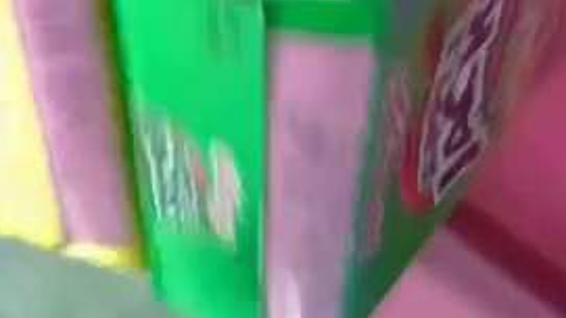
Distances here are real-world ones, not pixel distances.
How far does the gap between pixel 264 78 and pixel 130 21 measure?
0.82 inches

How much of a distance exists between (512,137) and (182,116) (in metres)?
0.142

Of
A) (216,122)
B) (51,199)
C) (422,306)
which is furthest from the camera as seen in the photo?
(422,306)

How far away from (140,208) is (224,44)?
0.121 feet

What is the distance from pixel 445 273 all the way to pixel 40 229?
0.429ft

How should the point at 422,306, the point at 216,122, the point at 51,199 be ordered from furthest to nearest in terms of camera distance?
the point at 422,306 > the point at 51,199 > the point at 216,122

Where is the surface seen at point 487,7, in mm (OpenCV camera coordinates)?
(34, -25, 121)

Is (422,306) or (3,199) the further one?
(422,306)

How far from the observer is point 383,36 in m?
0.078

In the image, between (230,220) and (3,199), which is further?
(3,199)

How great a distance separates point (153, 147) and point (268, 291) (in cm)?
2.7

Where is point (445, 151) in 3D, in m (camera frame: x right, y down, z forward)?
(0.031, -0.001, 0.132)

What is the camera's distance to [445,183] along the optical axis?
141 millimetres

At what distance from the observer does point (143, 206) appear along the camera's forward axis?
107mm

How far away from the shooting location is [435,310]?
19.9 centimetres

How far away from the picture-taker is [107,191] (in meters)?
0.106

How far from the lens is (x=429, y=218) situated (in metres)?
0.139

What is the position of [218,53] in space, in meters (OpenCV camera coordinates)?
(-0.008, -0.012, 0.083)

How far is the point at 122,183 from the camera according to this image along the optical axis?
0.105 meters

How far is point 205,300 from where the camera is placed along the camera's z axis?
4.22 inches

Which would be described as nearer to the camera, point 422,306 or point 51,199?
point 51,199

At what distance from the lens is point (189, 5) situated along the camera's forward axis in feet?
0.271
